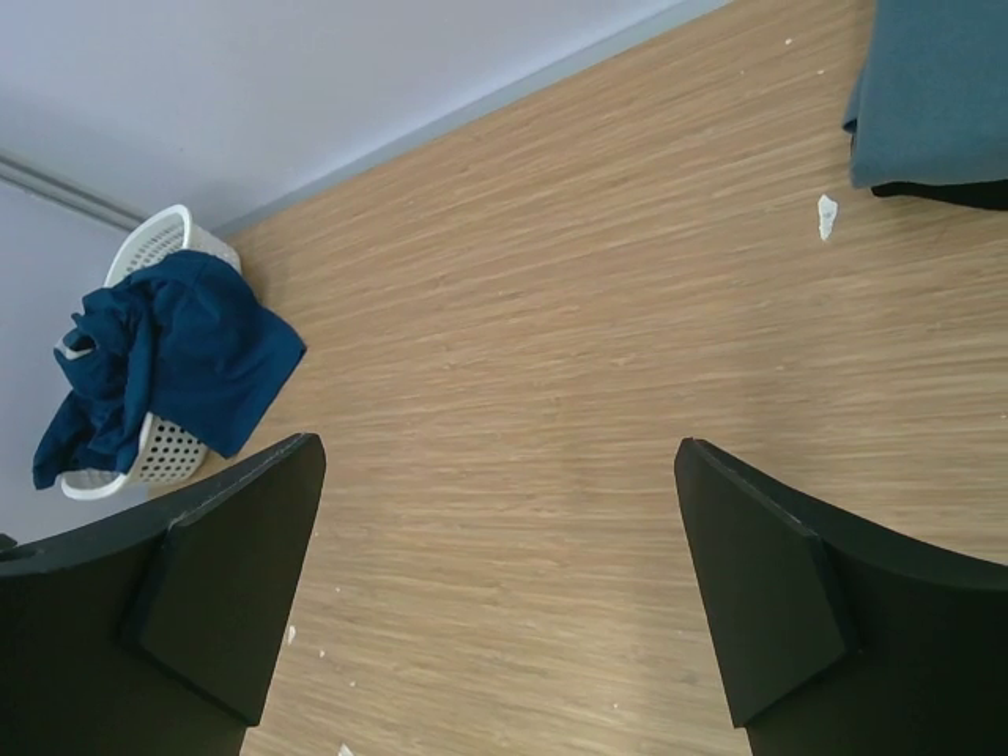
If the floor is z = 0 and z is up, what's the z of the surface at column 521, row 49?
19 millimetres.
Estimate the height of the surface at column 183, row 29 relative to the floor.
200 millimetres.
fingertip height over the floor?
243 millimetres.
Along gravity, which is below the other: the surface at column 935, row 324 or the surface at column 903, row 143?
The surface at column 935, row 324.
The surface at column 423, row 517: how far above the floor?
0 millimetres.
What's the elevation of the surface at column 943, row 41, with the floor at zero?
108 millimetres.
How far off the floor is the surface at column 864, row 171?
102 millimetres.
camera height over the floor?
360 millimetres.
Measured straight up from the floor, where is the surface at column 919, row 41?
108 millimetres.
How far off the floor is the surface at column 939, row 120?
109 millimetres.
